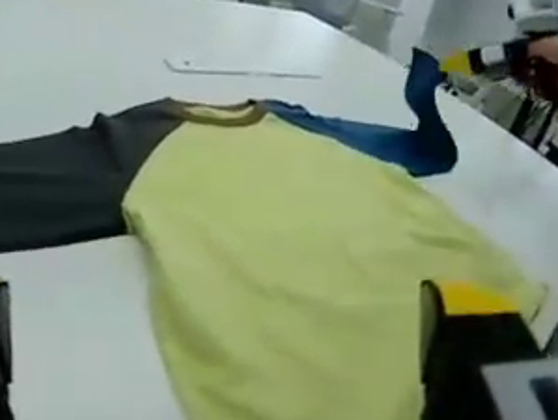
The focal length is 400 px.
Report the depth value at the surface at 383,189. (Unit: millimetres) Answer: ~428 mm
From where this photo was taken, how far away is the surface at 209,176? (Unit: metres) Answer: ~0.354 m
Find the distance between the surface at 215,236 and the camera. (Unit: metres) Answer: ~0.294 m
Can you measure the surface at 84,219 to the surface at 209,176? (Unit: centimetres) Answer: ~12.5 cm
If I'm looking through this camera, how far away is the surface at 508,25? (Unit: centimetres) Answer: ~395.8 cm
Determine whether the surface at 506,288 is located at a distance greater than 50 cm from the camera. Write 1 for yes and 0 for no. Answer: 0
